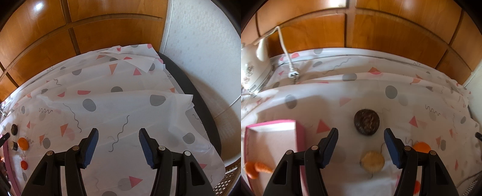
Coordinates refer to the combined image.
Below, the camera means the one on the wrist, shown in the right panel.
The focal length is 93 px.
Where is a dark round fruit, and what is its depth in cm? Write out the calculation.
Position in the image: (367, 122)
Endpoints: (366, 108), (366, 135)
Span in pixels = 135 - 108 = 27 px
Real span ~ 4.4 cm
Distance from the camera = focal length * real span / span in pixels = 93 * 4.4 / 27 = 15.2 cm
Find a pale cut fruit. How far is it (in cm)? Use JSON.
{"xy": [372, 163], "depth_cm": 11.0}
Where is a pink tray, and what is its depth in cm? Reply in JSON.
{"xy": [299, 135], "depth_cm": 11.2}
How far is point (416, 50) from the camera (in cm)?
24.3
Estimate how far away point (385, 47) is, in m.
0.253
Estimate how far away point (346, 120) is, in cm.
16.2
